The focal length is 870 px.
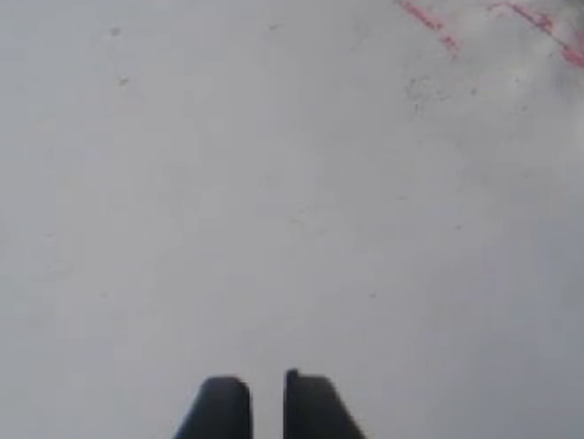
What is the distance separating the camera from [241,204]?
0.367m

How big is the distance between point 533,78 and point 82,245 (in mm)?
204

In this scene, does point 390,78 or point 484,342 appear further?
point 390,78

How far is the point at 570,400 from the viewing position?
0.292 metres

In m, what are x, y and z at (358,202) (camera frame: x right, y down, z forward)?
(0.027, -0.007, 0.355)

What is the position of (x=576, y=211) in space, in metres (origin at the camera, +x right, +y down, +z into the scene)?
(0.106, -0.003, 0.332)

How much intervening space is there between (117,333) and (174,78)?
0.133 metres

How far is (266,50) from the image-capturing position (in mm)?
411

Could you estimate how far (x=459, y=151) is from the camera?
358 mm

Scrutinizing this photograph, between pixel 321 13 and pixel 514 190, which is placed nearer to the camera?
pixel 514 190

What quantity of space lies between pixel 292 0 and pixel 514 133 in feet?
0.435

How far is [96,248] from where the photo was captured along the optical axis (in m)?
0.370

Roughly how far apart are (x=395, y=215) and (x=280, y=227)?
0.047 m

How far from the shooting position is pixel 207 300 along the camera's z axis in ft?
1.128

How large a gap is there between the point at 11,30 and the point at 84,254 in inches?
6.16

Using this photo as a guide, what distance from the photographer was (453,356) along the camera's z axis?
30.9 centimetres

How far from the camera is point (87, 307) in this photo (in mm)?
354

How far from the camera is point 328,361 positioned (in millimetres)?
314

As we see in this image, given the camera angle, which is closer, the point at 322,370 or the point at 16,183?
the point at 322,370

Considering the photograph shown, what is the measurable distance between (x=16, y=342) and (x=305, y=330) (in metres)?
0.120

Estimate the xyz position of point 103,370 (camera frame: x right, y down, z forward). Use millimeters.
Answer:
(-73, 59, 335)
